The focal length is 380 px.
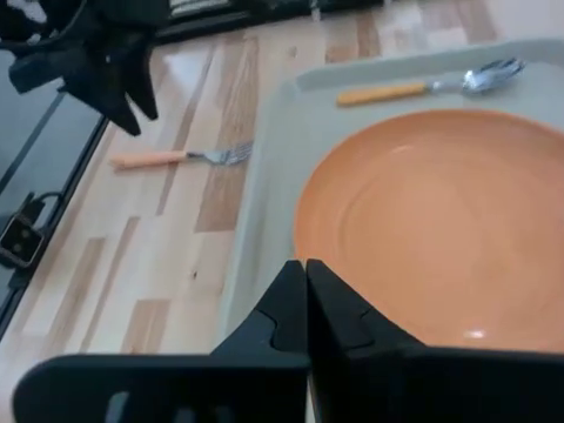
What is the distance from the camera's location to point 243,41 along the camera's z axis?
61.3 cm

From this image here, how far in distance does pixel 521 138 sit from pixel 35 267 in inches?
19.98

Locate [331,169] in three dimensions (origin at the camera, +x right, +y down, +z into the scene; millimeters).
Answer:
(47, -40, 370)

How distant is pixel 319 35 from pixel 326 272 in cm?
54.8

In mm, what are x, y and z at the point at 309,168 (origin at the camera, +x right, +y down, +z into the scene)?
(29, -46, 418)

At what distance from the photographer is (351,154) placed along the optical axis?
37.8cm

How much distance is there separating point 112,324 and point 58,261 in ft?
0.40

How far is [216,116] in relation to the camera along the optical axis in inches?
20.06

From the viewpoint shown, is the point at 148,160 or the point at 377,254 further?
the point at 148,160

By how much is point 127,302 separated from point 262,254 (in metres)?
0.14

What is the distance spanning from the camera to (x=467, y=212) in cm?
33.5

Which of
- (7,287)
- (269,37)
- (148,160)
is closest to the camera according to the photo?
(7,287)

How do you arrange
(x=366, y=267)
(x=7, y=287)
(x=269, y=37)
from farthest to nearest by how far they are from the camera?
(x=269, y=37), (x=7, y=287), (x=366, y=267)

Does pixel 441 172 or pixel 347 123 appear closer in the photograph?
pixel 441 172

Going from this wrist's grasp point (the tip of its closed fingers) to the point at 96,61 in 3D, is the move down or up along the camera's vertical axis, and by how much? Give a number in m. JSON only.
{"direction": "up", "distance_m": 0.146}

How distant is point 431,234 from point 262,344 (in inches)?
11.74

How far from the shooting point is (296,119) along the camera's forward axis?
0.47 meters

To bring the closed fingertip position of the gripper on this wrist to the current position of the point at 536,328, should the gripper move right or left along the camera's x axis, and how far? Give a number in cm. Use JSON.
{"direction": "right", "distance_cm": 16.3}

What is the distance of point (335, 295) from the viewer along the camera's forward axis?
0.08m

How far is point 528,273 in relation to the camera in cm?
29.1

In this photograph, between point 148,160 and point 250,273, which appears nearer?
point 250,273

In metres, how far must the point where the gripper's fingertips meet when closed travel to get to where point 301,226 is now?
0.23

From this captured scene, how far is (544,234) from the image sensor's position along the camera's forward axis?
11.98 inches

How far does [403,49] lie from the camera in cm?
50.1

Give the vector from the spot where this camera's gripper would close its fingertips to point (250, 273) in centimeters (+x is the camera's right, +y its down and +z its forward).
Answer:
(-3.4, 3.8, 24.4)

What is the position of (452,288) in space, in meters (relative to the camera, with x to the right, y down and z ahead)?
(0.130, 0.059, 0.297)

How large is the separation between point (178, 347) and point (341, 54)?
42.2 centimetres
